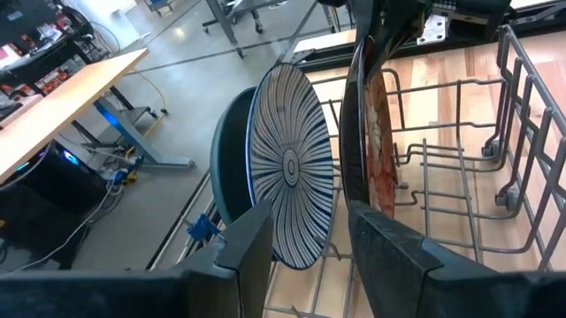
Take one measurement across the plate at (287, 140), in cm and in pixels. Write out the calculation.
Actual size ≈ 19.3 cm
Edge pixels: (283, 63), (295, 269)
Size in the image = sqrt((295 - 283)^2 + (269 - 63)^2) = 206 px
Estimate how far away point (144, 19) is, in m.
4.629
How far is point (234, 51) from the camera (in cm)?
325.4
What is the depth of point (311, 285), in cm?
34.2
